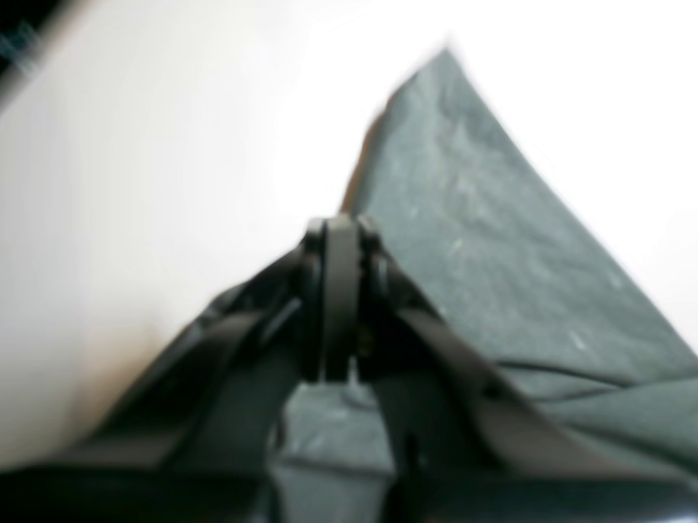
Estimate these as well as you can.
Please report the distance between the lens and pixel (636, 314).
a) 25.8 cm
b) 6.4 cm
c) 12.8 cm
a)
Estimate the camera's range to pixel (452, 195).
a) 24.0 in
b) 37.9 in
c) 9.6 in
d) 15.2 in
c)
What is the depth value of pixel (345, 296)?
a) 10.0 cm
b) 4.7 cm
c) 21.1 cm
a)
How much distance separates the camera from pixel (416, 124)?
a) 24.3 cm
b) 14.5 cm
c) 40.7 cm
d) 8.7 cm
a)
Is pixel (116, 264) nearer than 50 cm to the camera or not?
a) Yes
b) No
a)
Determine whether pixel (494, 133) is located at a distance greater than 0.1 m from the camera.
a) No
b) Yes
b)
